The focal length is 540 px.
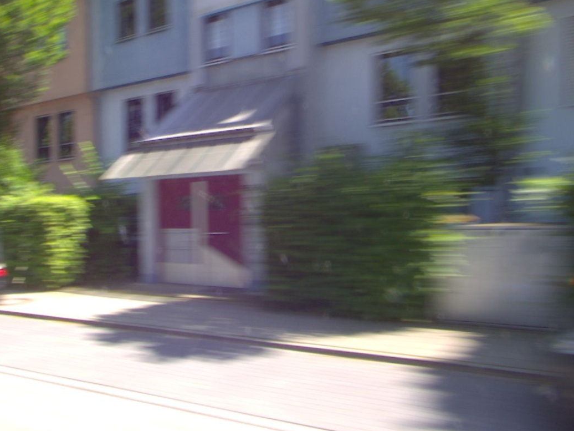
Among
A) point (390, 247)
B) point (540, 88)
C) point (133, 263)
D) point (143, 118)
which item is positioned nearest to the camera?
point (390, 247)

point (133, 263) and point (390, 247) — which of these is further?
point (133, 263)

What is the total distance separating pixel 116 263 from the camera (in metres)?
12.3

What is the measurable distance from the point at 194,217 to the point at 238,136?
1899 mm

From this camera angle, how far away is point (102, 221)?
39.4 feet

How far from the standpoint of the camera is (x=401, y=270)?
24.6 feet

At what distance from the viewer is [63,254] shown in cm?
1070

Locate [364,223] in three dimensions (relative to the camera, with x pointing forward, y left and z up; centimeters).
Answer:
(754, -101, -10)

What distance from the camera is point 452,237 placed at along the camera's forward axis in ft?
24.8

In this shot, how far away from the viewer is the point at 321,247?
7.83 meters

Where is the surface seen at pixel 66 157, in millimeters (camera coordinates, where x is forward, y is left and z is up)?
(17002, 7204, 1841)

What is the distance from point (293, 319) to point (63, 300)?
14.7 feet

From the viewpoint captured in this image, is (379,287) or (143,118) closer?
(379,287)

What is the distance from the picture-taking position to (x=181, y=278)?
1119 centimetres

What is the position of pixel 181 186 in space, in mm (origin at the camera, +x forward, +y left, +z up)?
(11202, 2218, 598)

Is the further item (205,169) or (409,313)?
(205,169)

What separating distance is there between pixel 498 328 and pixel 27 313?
6.93 meters

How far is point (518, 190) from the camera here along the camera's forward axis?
36.2 ft

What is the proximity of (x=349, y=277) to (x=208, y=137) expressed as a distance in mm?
4310

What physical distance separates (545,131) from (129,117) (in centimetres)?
1062

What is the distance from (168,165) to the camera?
34.6 ft

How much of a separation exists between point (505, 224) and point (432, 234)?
1.90 m

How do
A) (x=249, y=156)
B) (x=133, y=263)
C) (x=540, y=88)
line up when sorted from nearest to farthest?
1. (x=249, y=156)
2. (x=540, y=88)
3. (x=133, y=263)
